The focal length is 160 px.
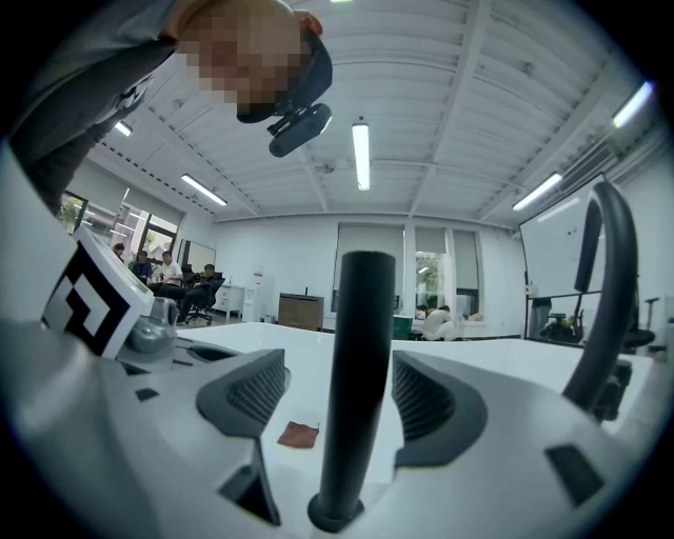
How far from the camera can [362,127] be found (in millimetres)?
1320

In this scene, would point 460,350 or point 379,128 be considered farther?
point 379,128

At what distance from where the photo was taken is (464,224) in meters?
3.032

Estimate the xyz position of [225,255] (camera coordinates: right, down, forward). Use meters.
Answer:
(-3.072, -0.413, 3.787)

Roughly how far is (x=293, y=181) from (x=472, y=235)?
4.045m

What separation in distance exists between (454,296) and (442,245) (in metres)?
1.116

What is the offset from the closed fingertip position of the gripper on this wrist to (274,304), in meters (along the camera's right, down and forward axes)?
(-1.436, 0.711, 3.256)

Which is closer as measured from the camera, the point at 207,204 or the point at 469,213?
the point at 469,213

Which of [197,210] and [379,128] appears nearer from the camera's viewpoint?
[379,128]

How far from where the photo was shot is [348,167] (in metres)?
2.299

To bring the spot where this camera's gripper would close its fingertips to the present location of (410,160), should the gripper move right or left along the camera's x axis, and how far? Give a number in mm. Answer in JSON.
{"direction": "right", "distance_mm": 1061}

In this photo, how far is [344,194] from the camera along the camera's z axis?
300.1cm

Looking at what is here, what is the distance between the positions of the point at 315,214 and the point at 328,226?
0.460 meters

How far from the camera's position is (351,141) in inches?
70.90

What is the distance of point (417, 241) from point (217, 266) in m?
5.116

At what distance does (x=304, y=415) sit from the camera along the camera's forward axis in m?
0.272

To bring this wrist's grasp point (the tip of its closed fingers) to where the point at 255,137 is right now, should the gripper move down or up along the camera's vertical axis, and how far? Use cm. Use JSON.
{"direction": "up", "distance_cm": 192.6}

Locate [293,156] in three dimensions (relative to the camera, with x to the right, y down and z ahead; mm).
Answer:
(-702, -1749, 2085)

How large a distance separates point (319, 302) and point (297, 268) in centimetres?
103.4

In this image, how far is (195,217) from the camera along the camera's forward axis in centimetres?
331.1

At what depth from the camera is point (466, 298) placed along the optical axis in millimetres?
2954

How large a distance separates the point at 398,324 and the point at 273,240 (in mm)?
3212

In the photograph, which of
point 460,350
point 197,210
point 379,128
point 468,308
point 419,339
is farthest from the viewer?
point 197,210

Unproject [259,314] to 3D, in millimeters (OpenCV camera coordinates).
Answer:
(-1706, 939, 3148)

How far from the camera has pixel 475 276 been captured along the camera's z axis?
290.5cm

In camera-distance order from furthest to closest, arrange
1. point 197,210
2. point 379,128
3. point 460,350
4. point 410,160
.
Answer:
point 197,210, point 410,160, point 379,128, point 460,350

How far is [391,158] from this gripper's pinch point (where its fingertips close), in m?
2.675
